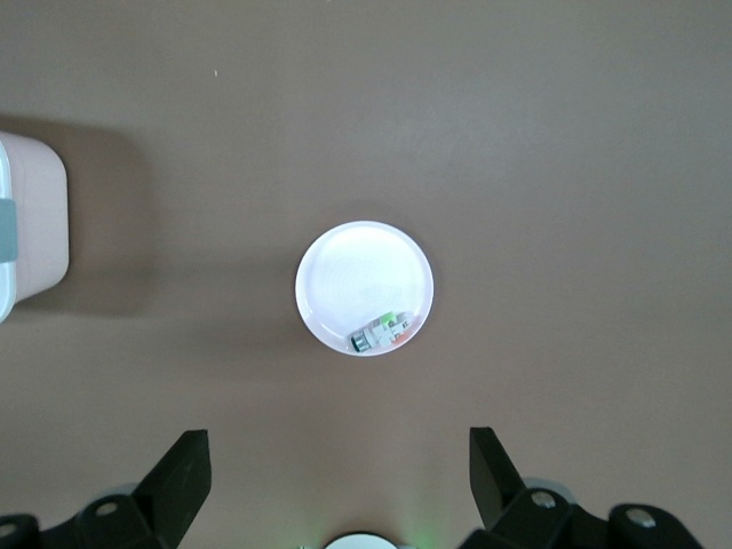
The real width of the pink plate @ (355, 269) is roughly 187 mm.
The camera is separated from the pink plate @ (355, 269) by 603 mm.
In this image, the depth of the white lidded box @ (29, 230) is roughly 492 mm.
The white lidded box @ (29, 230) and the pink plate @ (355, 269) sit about 382 mm from each other.
